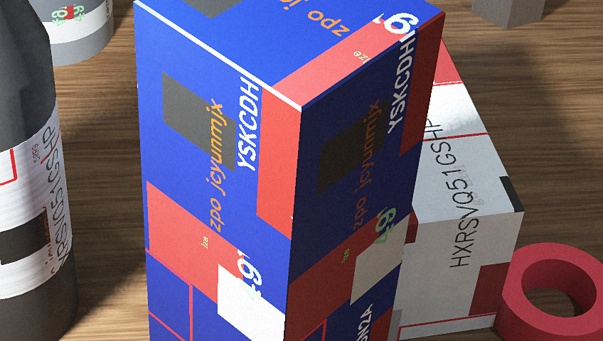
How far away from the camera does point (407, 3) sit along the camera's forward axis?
0.345 m

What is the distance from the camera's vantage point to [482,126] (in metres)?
0.494

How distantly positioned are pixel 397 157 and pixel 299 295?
0.052m

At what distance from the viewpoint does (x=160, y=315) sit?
432 mm

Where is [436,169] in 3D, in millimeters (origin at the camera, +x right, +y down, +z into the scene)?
(53, 0, 474)

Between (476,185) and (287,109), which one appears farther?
(476,185)

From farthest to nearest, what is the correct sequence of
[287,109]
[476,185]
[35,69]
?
1. [476,185]
2. [35,69]
3. [287,109]

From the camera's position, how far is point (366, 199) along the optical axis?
37.0 cm

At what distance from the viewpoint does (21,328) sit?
1.558 feet

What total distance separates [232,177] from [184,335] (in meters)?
0.097

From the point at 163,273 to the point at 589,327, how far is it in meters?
0.186

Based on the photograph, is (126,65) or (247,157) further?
(126,65)

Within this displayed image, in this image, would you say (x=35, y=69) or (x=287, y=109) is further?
(x=35, y=69)

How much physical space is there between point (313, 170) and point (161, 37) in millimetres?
57

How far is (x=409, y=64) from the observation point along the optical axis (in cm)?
34.4

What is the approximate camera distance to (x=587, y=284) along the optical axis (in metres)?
0.516

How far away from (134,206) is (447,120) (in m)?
0.153

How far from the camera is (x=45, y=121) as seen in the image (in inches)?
16.54

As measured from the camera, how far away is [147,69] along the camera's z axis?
1.156ft

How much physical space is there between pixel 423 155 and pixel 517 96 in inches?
6.31

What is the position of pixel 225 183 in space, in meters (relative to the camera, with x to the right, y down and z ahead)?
(-0.022, 0.004, 0.354)

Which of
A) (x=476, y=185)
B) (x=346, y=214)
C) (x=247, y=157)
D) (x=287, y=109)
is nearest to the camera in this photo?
(x=287, y=109)

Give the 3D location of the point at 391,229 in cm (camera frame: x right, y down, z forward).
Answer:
(3.0, 1.9, 39.8)
